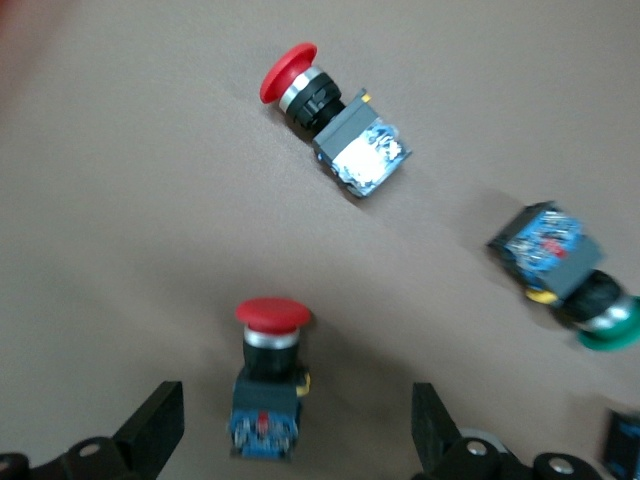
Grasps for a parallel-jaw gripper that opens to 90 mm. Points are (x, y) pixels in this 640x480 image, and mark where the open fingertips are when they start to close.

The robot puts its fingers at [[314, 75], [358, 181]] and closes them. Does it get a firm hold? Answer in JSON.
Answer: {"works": false, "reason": "too_narrow"}

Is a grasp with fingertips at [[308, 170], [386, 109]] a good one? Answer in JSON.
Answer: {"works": true}

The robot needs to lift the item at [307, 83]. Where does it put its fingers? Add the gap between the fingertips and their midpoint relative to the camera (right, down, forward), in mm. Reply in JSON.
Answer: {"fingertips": [[296, 168], [377, 87]], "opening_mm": 61, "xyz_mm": [7, -62, 208]}

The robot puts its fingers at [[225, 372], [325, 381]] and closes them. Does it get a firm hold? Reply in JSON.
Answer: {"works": true}

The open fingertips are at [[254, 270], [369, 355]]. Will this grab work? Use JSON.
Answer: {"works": false, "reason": "slips"}

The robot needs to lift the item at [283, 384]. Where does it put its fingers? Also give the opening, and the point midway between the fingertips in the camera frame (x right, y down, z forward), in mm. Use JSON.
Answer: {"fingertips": [[222, 365], [329, 375]], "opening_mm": 60, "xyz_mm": [-26, 70, 215]}

